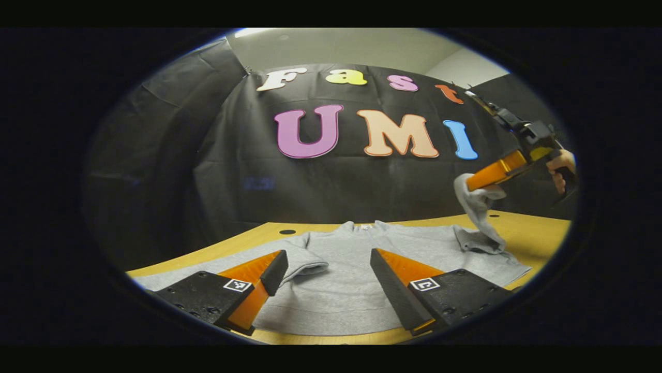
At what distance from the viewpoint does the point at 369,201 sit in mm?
663

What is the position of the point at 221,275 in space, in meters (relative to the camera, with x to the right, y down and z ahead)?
(-0.069, 0.062, 0.074)

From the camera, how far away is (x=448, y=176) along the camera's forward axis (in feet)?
1.937

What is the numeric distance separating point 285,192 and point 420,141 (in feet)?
2.114

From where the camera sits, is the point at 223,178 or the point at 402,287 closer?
the point at 402,287

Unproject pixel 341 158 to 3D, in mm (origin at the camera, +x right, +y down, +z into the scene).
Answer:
(42, -143, 658)

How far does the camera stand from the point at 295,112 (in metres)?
0.660

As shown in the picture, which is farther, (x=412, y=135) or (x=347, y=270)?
(x=412, y=135)

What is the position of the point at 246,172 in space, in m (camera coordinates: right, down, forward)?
(-0.369, -0.085, 0.655)

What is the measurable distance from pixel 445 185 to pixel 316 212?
574 millimetres

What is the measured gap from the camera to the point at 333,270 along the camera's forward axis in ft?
0.747

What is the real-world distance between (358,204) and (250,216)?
468 mm

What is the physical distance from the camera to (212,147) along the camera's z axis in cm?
64.2

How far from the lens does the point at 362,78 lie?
0.703 m

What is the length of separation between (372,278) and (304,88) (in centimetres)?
89.5

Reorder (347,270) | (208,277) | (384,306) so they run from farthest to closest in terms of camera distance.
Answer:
(347,270) > (384,306) > (208,277)

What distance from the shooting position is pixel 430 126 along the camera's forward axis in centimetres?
63.7

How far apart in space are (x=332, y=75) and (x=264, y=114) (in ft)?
1.446

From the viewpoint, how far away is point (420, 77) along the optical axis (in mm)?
687

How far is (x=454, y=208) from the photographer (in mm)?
572

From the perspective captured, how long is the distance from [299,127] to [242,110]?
354 mm

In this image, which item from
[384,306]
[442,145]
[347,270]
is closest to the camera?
[384,306]

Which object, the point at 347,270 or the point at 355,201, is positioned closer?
the point at 347,270
